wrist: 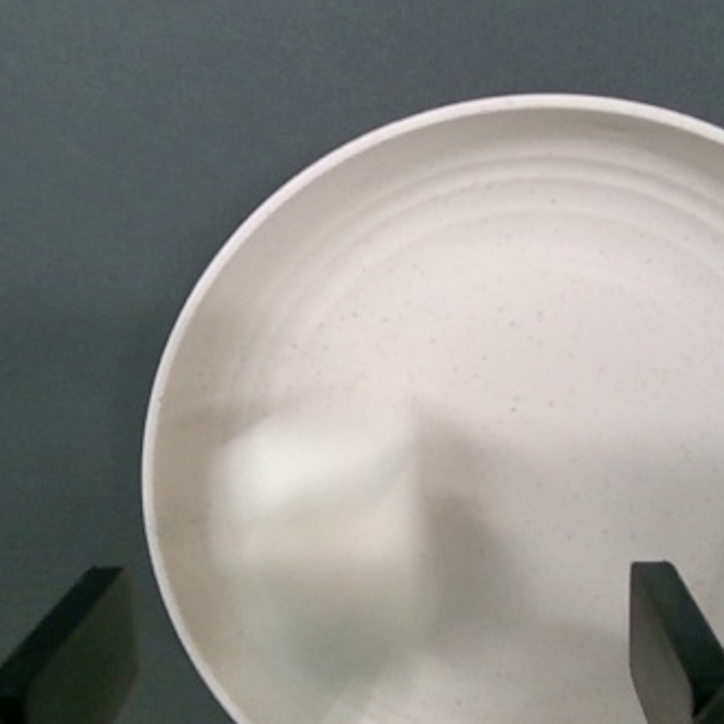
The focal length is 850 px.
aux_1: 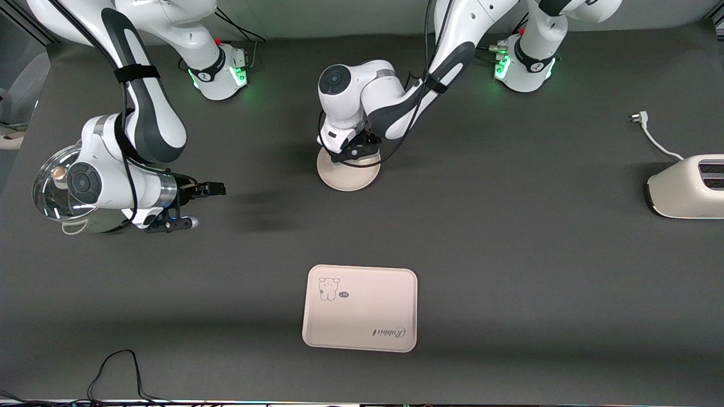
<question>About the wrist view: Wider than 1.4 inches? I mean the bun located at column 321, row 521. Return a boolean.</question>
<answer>true</answer>
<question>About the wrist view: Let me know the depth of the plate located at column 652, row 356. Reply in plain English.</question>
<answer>8 inches or so.</answer>
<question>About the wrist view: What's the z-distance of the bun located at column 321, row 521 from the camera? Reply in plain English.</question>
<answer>The depth is 9 inches.</answer>
